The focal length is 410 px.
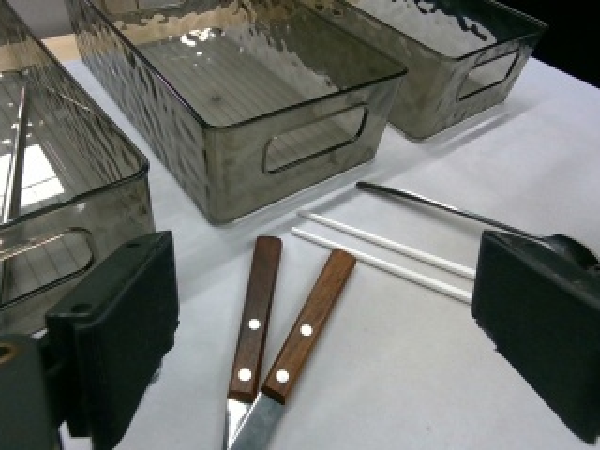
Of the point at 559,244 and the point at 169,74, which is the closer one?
the point at 559,244

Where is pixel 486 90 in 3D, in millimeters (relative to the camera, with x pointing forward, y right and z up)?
(370, 169, 122)

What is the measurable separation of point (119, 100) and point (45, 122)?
5.6 cm

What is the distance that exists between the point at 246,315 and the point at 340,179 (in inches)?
5.49

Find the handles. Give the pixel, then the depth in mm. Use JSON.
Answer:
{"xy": [310, 321], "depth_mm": 214}

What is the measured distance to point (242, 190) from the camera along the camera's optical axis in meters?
0.249

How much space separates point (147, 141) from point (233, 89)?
0.106m

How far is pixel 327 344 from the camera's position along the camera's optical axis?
0.218 meters

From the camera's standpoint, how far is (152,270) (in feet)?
0.266

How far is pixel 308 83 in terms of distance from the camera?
36.3 centimetres

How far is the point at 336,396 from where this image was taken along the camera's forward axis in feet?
0.654

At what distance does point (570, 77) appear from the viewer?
485 mm

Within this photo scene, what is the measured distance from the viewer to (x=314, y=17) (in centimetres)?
32.6

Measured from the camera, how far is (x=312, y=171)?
0.283 m

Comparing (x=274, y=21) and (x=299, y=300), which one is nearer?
(x=299, y=300)

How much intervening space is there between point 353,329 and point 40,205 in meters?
0.206

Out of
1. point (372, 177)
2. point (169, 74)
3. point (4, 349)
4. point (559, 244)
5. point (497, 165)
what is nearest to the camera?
point (4, 349)

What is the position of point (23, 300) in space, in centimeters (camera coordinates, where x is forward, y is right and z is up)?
(17.8, -12.3, -3.4)
